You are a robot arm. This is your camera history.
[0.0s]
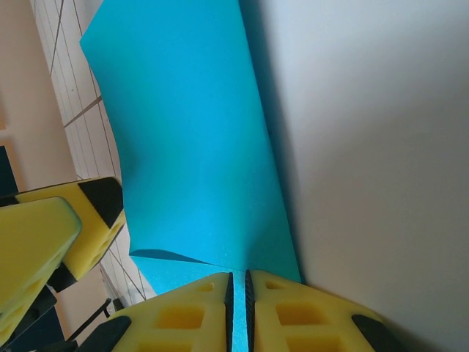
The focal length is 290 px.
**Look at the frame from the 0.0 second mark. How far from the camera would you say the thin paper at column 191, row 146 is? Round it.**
10 centimeters.

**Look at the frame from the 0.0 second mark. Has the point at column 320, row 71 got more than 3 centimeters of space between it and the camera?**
Yes.

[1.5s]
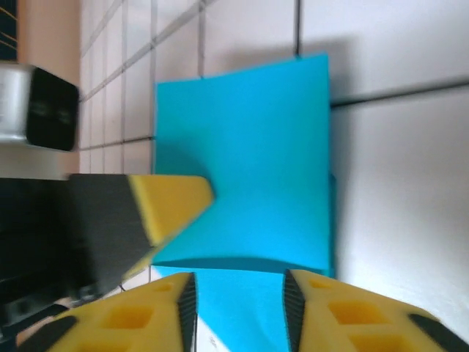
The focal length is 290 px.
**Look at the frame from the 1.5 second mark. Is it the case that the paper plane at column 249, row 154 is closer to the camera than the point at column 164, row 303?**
No.

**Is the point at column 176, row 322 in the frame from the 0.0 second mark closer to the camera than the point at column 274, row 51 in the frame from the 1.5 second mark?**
Yes.

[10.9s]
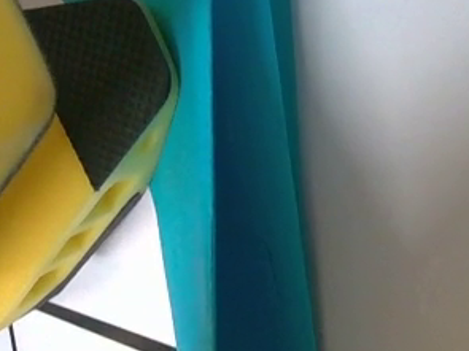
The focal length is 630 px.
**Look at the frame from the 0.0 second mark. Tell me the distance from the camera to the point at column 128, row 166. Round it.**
14 centimeters.

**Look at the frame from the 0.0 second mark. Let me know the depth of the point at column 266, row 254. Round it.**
9 centimeters.

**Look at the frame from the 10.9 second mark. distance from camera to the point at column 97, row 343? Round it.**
15 centimeters.

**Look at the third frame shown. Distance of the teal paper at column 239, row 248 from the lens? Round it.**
10 centimeters.

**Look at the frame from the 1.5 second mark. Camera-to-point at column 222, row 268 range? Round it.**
15 centimeters.

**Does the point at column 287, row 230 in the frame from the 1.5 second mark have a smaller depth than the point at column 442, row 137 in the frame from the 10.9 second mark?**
No.

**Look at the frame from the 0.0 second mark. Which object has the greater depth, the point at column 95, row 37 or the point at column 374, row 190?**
The point at column 95, row 37.

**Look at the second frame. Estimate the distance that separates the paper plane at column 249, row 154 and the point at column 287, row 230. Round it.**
4 centimeters.

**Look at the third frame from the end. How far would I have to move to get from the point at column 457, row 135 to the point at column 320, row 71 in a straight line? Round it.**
3 centimeters.

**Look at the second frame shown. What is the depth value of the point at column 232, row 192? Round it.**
15 centimeters.

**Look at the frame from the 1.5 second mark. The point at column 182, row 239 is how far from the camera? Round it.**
16 centimeters.

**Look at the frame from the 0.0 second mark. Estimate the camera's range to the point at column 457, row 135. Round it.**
4 centimeters.

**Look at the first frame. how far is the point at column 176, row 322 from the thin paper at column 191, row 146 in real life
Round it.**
5 centimeters.

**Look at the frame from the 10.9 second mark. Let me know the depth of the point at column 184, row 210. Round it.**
10 centimeters.

